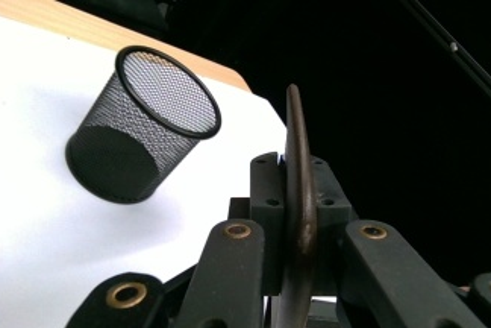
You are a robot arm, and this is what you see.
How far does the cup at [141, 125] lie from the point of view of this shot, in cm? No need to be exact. 22 cm
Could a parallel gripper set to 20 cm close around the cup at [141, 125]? Yes
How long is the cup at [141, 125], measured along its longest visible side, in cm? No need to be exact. 13 cm
